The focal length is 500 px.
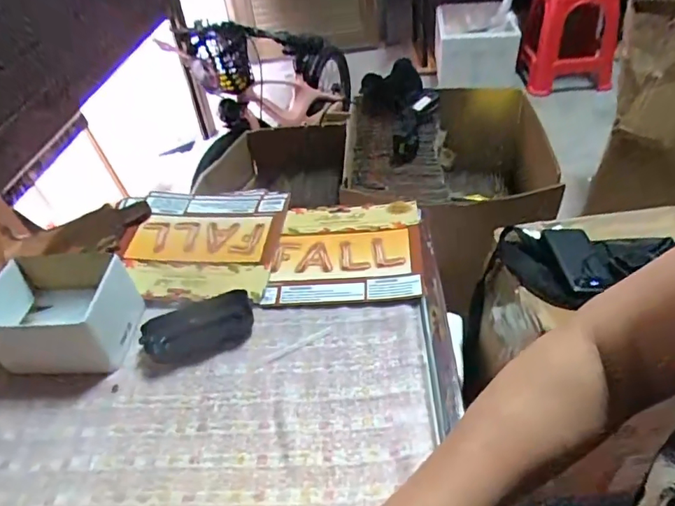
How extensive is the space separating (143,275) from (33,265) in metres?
0.107

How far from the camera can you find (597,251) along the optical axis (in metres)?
0.774

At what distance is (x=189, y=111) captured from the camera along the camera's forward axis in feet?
6.748

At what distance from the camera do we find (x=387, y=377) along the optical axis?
0.454 m

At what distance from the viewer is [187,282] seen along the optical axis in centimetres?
55.5

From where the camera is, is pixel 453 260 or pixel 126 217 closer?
pixel 126 217

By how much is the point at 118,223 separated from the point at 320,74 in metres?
1.615

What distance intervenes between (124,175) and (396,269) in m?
2.291

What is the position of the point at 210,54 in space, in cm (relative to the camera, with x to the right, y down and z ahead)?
(-33.6, -52.7, 132.3)

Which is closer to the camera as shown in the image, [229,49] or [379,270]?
[379,270]

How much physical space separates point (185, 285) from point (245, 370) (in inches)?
5.33

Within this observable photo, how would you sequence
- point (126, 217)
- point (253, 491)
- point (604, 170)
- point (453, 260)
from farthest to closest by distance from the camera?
1. point (604, 170)
2. point (453, 260)
3. point (126, 217)
4. point (253, 491)

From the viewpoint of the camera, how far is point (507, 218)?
0.923m

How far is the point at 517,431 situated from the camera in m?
0.320

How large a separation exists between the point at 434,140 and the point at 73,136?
123.6cm

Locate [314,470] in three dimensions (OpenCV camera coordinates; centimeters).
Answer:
(-1.9, 17.5, 40.0)

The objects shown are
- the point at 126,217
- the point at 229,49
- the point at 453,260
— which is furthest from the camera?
the point at 229,49

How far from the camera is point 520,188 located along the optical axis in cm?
155.2

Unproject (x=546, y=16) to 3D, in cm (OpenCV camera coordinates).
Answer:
(98.6, -111.6, 232.6)

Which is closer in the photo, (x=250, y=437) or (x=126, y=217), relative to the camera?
(x=250, y=437)

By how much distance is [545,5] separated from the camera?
2.352 meters

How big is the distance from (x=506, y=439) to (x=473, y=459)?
0.025 metres

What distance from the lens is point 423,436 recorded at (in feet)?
1.327
